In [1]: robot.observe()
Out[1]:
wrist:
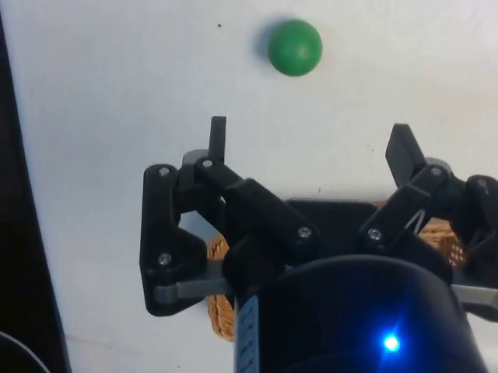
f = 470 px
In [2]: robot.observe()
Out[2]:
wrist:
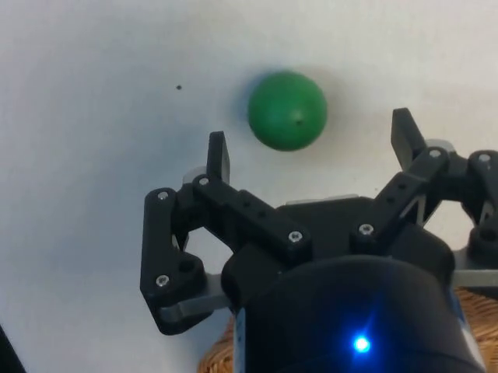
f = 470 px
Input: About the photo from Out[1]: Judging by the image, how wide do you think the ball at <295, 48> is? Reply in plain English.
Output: About 4.3 cm.
